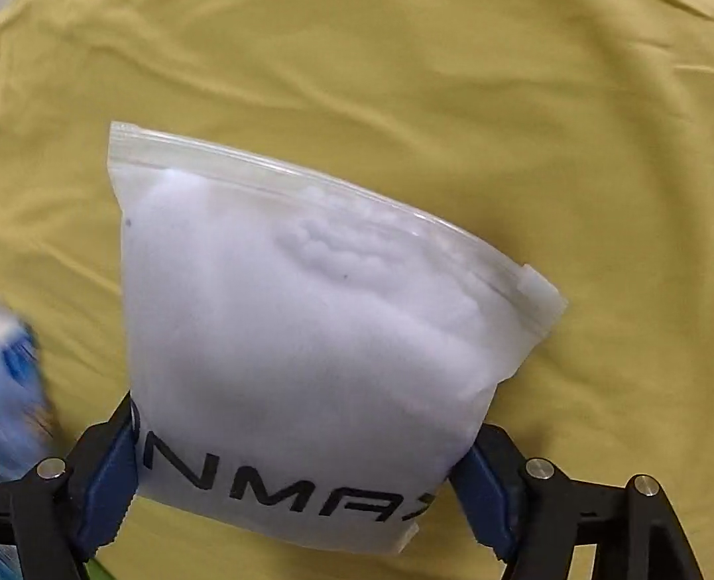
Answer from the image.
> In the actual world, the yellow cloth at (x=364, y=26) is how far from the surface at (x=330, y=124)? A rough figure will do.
0.03 metres
